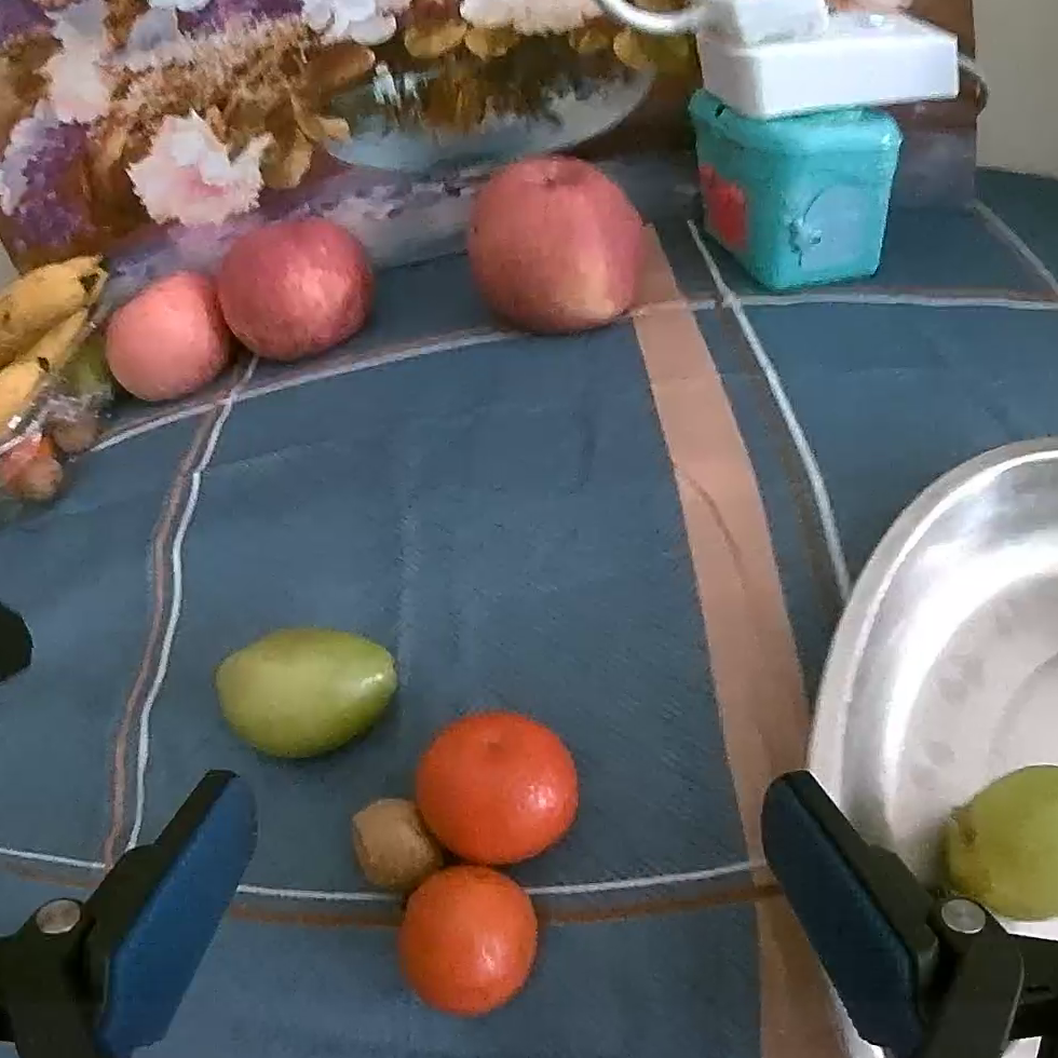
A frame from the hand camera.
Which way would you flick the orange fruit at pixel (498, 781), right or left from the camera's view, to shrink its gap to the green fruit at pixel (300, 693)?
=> left
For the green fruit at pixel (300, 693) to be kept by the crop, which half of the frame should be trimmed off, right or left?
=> right
